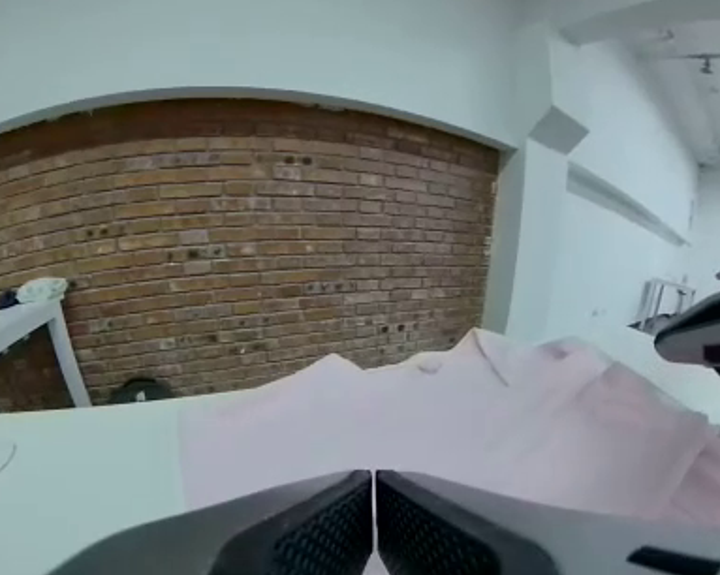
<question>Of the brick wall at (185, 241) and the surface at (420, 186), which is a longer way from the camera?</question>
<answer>the surface at (420, 186)</answer>
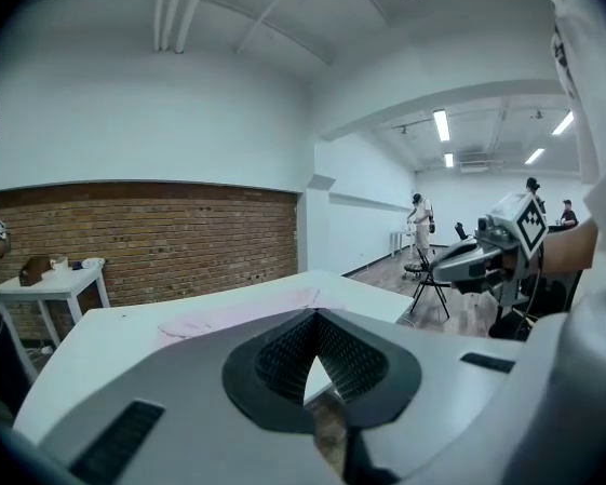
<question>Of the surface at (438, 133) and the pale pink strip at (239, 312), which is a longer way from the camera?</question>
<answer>the surface at (438, 133)</answer>
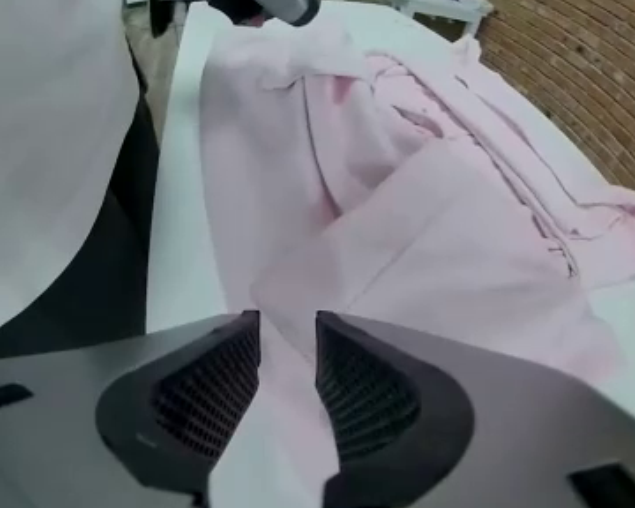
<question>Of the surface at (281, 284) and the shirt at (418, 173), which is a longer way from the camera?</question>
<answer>the shirt at (418, 173)</answer>
